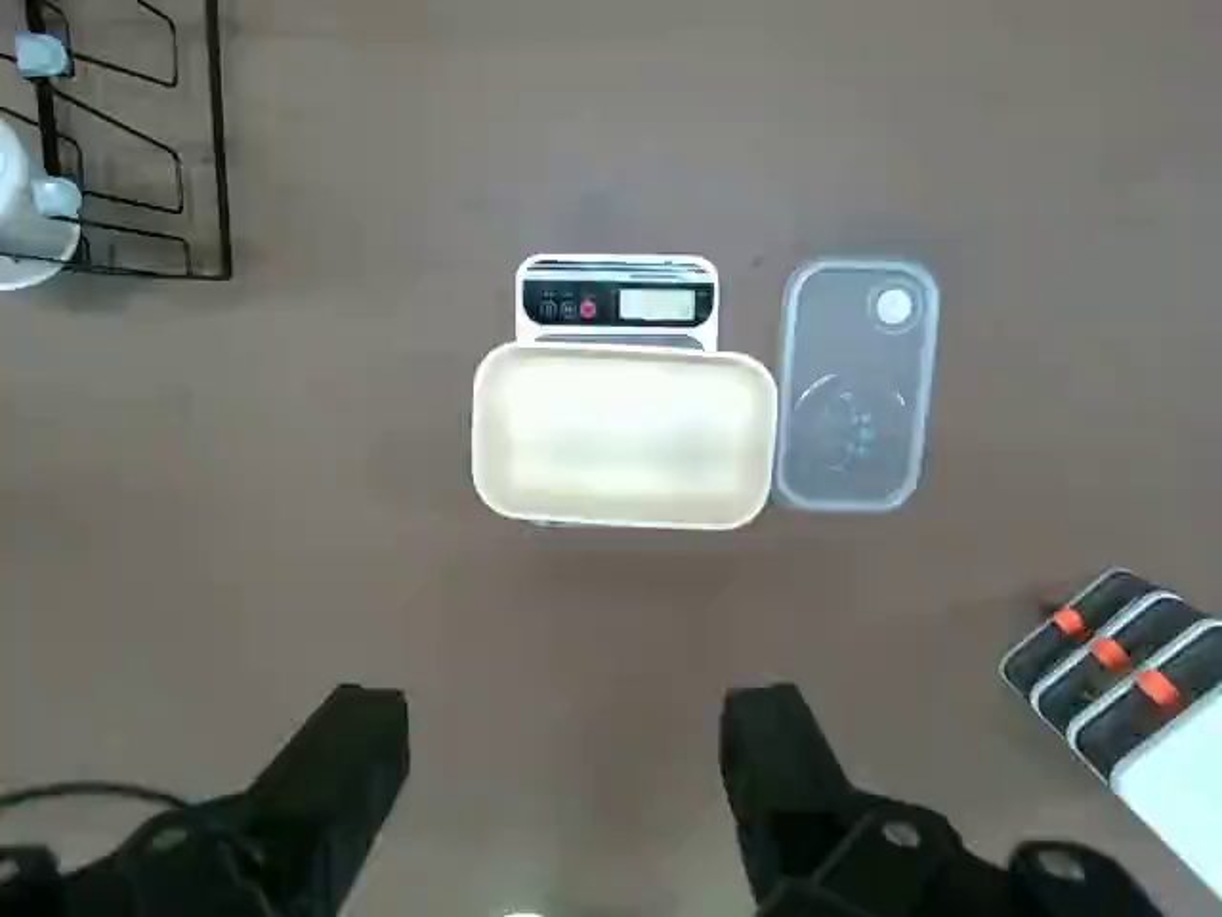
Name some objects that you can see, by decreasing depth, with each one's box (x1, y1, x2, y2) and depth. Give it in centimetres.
clear plastic lid: [775, 260, 939, 512]; 55.9 cm
black wire rack: [0, 0, 233, 281]; 55.6 cm
white digital scale: [516, 254, 720, 352]; 53.8 cm
cream plastic container: [472, 344, 777, 529]; 53.5 cm
white black orange device: [1002, 581, 1222, 898]; 49.2 cm

